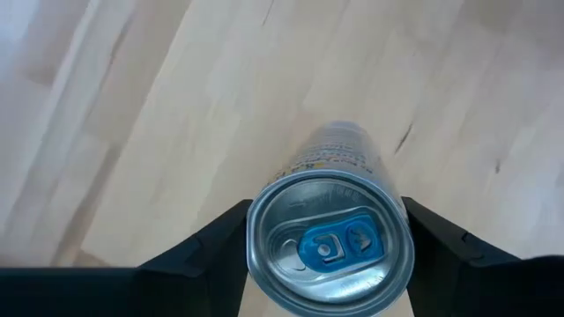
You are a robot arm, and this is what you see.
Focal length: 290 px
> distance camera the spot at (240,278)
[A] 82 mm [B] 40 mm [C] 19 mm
A
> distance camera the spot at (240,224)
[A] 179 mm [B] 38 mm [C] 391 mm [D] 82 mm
D
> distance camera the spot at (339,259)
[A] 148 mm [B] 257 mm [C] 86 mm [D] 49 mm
C
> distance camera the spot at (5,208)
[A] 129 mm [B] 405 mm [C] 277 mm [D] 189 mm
C
